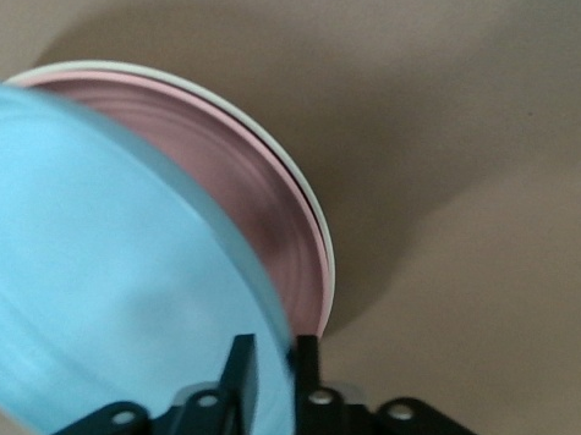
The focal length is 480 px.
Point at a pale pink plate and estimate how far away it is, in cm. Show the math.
Position in the image: (247, 216)
Opposite edges: (85, 60), (334, 281)
Span in the image = sqrt((334 - 85)**2 + (281 - 60)**2) = 333 px
Real span ~ 12.7 cm
Distance from the camera = focal length * real span / span in the image = 480 * 12.7 / 333 = 18.3 cm
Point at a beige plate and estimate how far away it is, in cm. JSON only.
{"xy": [302, 183], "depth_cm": 17.6}
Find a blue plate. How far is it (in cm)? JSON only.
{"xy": [83, 270], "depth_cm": 18.5}
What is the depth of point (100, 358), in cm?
20.0
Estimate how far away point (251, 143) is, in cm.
17.1
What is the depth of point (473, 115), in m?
0.20
